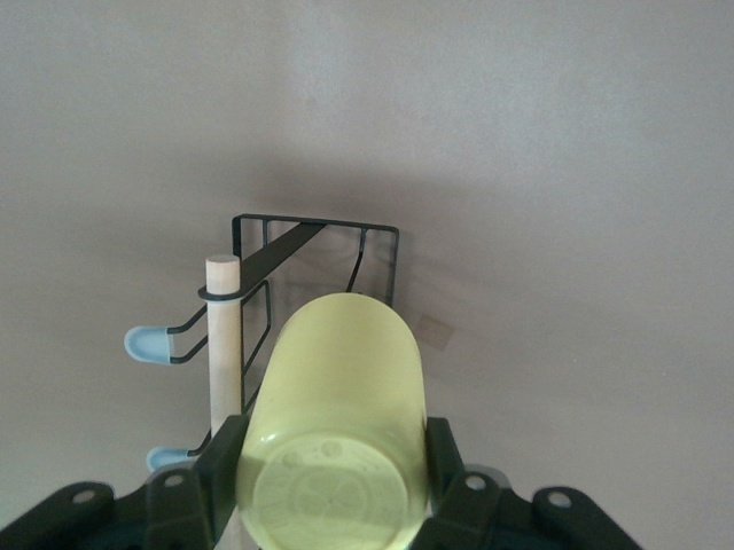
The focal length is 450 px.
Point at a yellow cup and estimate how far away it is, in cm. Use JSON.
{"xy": [333, 478], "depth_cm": 12.2}
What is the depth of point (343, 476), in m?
0.12
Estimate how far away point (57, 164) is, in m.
0.37
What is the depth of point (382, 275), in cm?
35.6
